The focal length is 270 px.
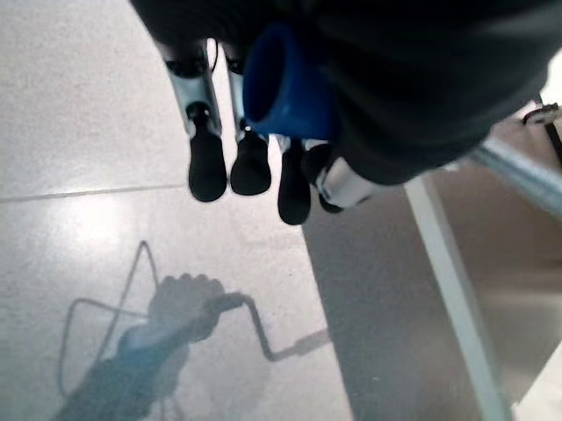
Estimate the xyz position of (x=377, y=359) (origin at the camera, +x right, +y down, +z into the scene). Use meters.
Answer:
(0.164, 0.244, 0.495)

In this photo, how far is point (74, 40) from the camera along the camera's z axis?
420 mm

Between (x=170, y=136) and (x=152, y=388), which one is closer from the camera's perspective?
(x=152, y=388)

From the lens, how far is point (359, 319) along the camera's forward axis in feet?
1.649

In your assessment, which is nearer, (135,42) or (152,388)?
(152,388)

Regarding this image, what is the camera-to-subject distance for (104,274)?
345mm

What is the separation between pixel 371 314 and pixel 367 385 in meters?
0.119

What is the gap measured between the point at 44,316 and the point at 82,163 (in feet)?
0.646

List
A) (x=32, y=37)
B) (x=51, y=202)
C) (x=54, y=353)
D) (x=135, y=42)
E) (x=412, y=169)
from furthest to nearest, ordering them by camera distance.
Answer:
(x=135, y=42)
(x=32, y=37)
(x=51, y=202)
(x=54, y=353)
(x=412, y=169)

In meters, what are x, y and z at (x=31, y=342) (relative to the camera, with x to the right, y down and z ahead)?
(-0.275, 0.128, 0.294)

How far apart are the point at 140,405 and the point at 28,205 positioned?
27.5 cm

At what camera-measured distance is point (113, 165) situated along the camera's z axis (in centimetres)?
39.0

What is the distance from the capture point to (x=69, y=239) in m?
0.339

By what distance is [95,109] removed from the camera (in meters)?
0.403

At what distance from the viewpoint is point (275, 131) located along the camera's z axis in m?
0.084

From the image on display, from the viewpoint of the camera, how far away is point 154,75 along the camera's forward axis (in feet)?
1.516

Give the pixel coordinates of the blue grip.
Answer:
(286, 82)

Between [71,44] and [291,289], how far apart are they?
511 mm
